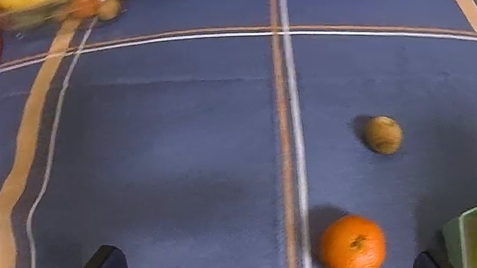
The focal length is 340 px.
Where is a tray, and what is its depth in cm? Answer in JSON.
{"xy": [463, 230], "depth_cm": 17.6}
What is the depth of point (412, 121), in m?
0.240
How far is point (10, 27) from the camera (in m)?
0.287
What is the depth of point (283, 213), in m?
0.217
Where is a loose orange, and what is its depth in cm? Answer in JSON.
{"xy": [352, 248], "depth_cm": 18.0}
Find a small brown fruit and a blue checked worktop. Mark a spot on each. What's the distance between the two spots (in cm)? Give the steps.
Small brown fruit: at (382, 135), depth ≈ 21.9 cm
Blue checked worktop: at (160, 157), depth ≈ 23.7 cm
Difference across the image ≈ 15.2 cm
Depth difference = 23.7 - 21.9 = 1.8 cm
Distance = √(difference across the image² + depth difference²) = √(15.2² + 1.8²) = 15.3 cm
